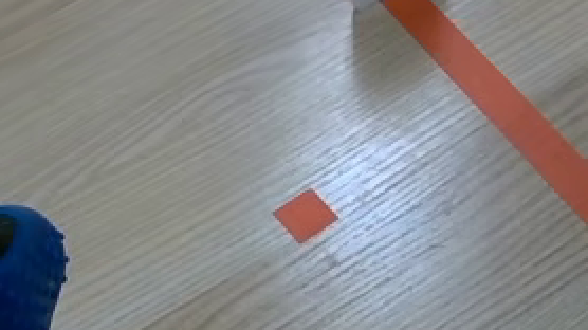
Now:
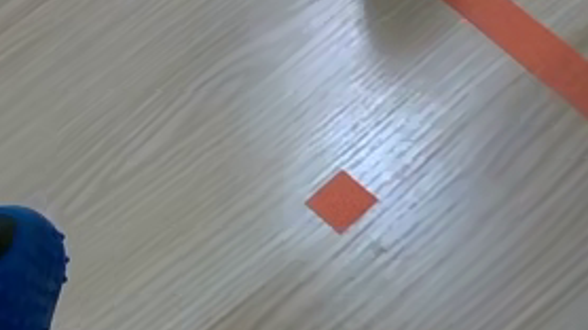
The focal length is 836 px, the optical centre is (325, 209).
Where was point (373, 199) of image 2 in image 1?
[334, 217]
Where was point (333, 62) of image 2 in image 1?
[317, 91]
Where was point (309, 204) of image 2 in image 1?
[276, 214]
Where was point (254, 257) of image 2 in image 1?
[220, 254]
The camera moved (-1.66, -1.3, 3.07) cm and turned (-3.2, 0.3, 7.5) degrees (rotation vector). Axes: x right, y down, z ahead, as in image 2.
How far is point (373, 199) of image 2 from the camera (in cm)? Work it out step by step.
In image 1: (334, 217)
Lens distortion: small
Without the rotation = (334, 217) rotated by (3.2, -0.3, -7.5) degrees = (328, 169)
Parallax in x = 328 − 373 = -45 px
Pixels from centre = 328 − 325 = 3 px
Depth = (focal length × move right − pixels from centre × move ahead) / parallax = (836 × (-1.66) − 3 × 3.07) / (-45) = (-1387.76 − 9.21) / (-45) = -1396.97 / (-45) = 31.0 cm
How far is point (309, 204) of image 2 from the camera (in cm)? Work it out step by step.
In image 1: (276, 214)
Lens distortion: small
Without the rotation = (276, 214) rotated by (3.2, -0.3, -7.5) degrees = (270, 174)
Parallax in x = 270 − 309 = -39 px
Pixels from centre = 270 − 325 = -55 px
Depth = (focal length × move right − pixels from centre × move ahead) / parallax = (836 × (-1.66) − (-55) × 3.07) / (-39) = (-1387.76 − (-168.85)) / (-39) = -1218.91 / (-39) = 31.3 cm
